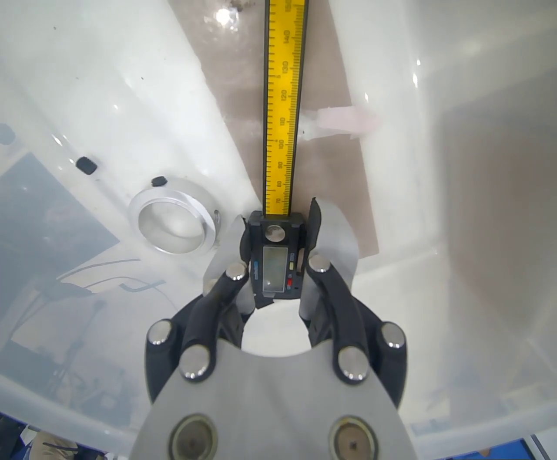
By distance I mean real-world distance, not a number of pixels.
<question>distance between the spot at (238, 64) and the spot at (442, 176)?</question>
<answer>10.9 cm</answer>
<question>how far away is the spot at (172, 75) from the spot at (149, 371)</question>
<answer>10.6 cm</answer>
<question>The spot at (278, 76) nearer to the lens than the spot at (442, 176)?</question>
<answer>yes</answer>
